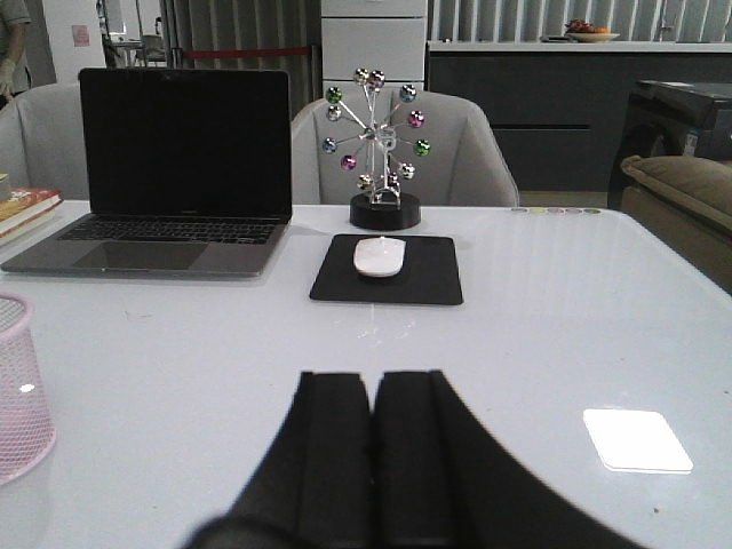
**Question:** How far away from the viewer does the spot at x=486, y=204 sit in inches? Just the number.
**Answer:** 37.1

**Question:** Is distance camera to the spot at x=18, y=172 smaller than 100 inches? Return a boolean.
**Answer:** True

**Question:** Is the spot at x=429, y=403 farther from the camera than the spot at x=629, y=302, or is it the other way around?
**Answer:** spot at x=629, y=302

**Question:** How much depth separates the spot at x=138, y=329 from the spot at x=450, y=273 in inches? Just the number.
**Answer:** 4.5

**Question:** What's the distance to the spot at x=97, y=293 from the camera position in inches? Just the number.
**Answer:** 23.8

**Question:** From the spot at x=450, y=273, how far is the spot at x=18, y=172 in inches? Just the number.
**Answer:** 37.9

